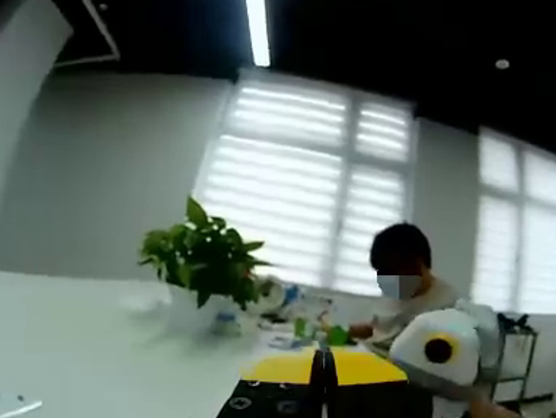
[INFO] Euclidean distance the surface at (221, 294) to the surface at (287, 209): 1.64 m
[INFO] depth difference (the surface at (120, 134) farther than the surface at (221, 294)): 1.75 m
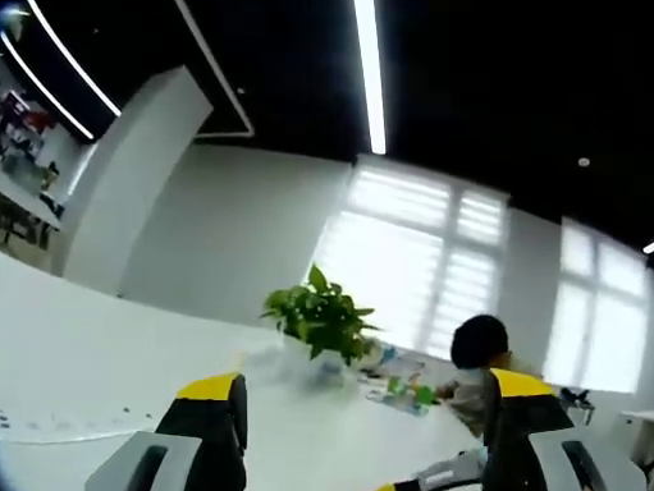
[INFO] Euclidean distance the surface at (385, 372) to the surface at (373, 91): 1.87 m
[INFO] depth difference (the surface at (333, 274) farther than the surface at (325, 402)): 1.82 m
